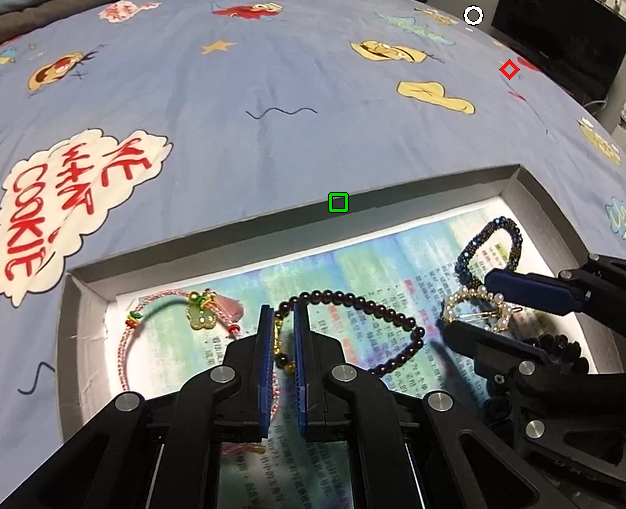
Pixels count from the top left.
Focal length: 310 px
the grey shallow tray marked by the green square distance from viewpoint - 14.7 centimetres.
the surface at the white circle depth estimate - 119.2 centimetres.
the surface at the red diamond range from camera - 46.6 centimetres.
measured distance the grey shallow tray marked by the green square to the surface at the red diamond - 62.6 centimetres.
